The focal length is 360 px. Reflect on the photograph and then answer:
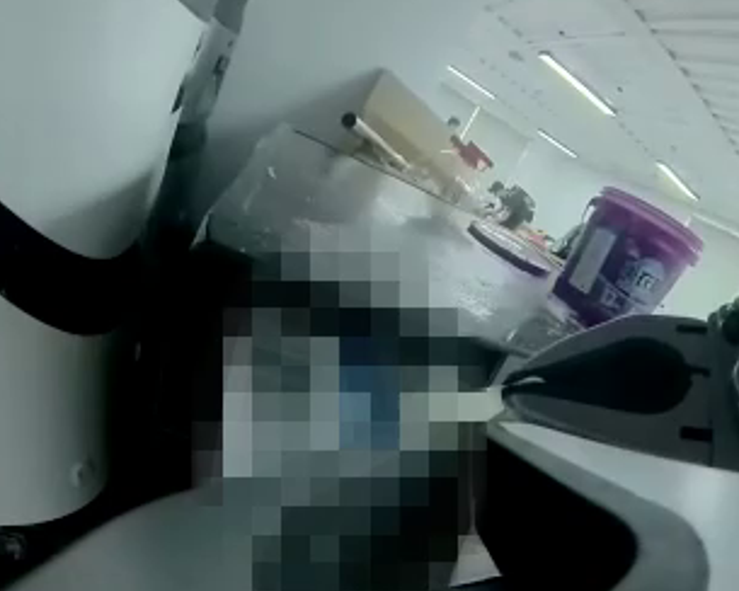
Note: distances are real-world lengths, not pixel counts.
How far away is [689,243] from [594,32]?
10.823ft

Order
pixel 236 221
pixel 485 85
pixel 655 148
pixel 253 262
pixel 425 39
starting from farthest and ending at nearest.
pixel 485 85 → pixel 655 148 → pixel 425 39 → pixel 236 221 → pixel 253 262

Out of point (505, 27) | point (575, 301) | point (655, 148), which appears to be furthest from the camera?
point (655, 148)

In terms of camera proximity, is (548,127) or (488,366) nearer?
(488,366)

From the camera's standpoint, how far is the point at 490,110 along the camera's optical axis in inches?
198.46

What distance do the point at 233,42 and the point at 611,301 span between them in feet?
4.18

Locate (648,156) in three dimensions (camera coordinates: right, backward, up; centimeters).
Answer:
(372.2, -377.5, 186.7)

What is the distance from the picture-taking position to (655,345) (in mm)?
153

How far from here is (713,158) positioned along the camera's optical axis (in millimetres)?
2729

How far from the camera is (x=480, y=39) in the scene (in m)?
3.69

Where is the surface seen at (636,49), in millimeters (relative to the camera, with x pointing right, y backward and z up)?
(2093, -2045, 2021)

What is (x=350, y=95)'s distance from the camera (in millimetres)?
1426

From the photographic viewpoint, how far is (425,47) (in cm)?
135.8

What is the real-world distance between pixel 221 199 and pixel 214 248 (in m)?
0.06

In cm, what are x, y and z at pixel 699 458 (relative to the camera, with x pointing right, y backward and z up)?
(12.5, -10.4, -7.2)

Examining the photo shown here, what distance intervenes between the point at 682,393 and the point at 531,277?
373 millimetres

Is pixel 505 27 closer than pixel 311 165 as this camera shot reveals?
No

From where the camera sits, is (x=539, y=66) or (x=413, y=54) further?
(x=539, y=66)

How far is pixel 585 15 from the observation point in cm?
211.8

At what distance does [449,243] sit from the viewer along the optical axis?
16.93 inches

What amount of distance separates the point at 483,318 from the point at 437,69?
61.66 inches

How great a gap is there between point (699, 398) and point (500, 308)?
190 millimetres

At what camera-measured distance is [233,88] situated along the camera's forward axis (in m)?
1.31
